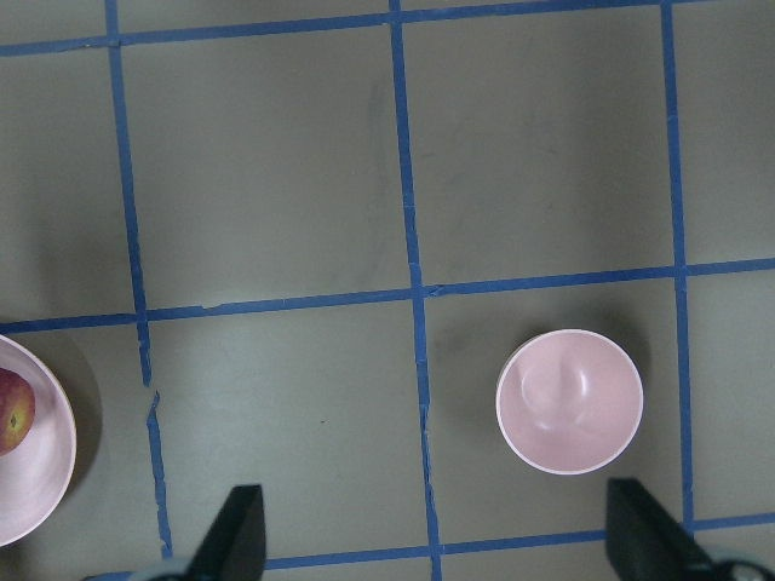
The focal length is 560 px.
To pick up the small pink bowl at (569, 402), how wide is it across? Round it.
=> 12 centimeters
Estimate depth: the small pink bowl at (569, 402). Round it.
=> 51 centimeters
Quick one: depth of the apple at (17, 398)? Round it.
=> 45 centimeters
